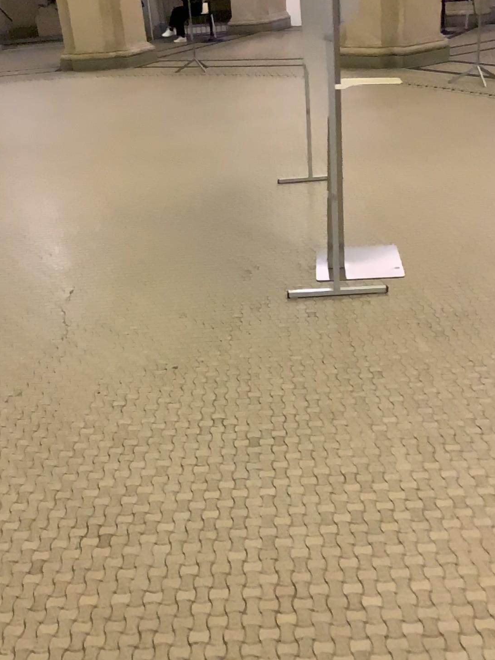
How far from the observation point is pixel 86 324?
10.2ft

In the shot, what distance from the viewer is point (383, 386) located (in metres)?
2.47

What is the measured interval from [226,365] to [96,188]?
269 cm

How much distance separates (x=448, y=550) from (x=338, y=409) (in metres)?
0.67

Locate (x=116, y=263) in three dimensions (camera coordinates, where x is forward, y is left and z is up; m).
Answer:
(3.71, 0.67, 0.34)

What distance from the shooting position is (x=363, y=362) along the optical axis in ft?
8.60

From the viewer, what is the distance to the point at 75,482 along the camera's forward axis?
2.14 meters

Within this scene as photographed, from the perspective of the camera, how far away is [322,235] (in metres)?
3.78

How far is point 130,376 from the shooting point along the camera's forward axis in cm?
267

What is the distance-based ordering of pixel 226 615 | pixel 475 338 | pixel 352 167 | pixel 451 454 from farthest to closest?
pixel 352 167
pixel 475 338
pixel 451 454
pixel 226 615

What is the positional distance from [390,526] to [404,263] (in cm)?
176

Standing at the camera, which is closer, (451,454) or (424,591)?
(424,591)

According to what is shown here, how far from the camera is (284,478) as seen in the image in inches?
81.9

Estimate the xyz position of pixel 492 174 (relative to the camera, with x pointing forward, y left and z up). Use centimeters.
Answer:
(448, -152, 96)

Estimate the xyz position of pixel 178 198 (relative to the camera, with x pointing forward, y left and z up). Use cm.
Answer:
(459, 44, 84)

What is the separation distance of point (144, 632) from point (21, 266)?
2.57 meters

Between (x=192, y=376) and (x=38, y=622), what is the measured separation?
1.11 meters

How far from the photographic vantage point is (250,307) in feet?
10.2

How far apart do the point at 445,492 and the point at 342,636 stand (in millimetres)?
556

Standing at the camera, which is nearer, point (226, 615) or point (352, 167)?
point (226, 615)

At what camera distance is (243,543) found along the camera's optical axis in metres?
1.87

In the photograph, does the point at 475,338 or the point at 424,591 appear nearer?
the point at 424,591

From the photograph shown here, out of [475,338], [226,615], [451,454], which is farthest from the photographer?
[475,338]
